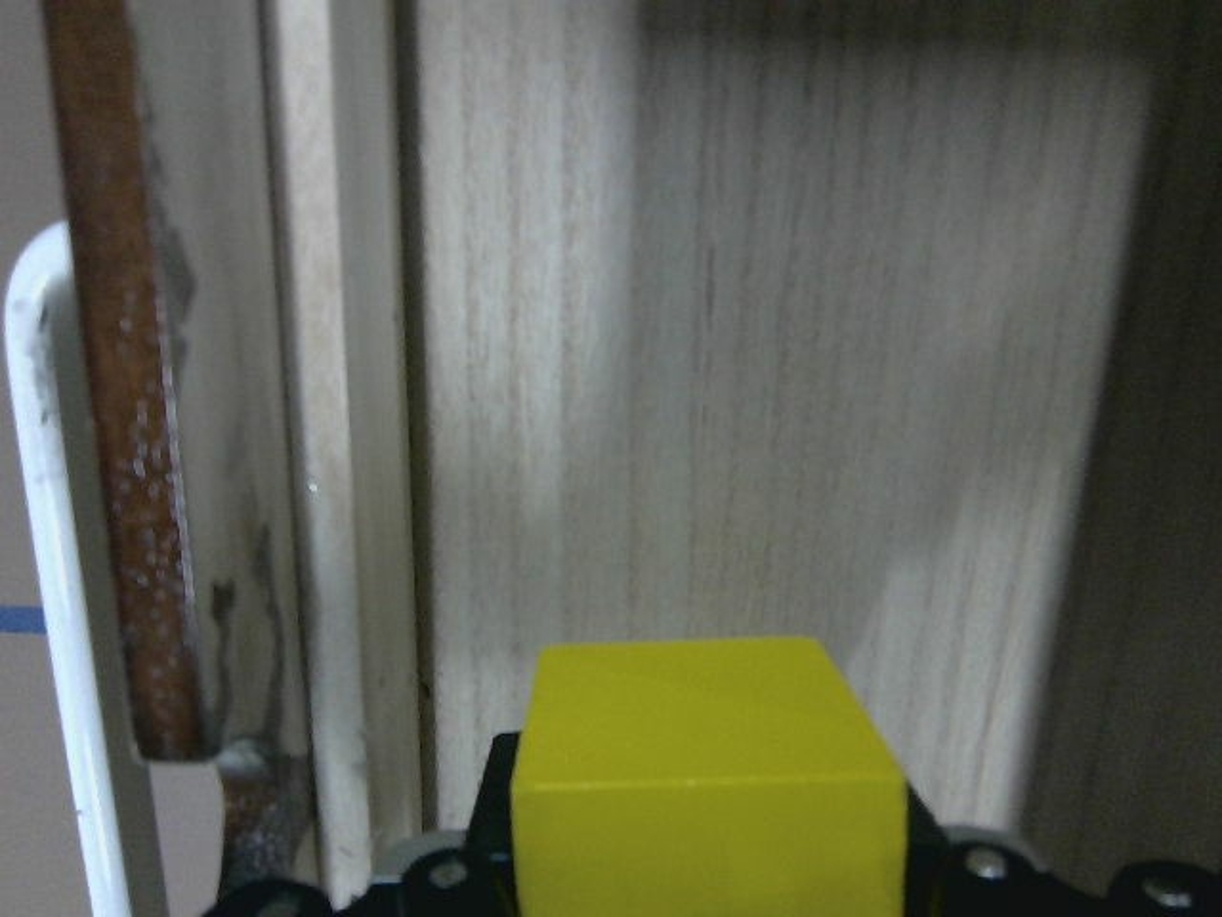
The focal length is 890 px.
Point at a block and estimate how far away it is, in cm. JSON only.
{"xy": [701, 778], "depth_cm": 10.8}
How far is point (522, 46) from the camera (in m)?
0.151
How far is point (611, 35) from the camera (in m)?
0.151
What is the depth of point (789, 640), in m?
0.149
